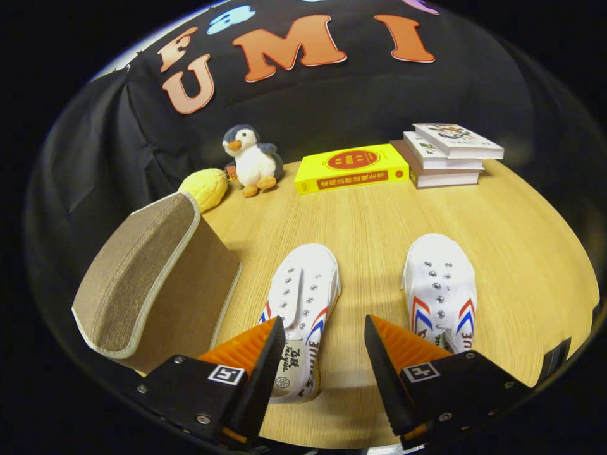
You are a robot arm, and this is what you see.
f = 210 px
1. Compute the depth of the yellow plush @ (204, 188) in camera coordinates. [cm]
53.9 cm
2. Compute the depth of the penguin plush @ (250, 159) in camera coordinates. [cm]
52.5 cm
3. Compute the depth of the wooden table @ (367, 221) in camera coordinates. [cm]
35.4 cm
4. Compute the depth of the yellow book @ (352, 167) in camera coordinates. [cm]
45.9 cm
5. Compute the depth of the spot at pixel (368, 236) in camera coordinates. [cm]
32.4 cm
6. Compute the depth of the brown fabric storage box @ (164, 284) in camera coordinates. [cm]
18.5 cm
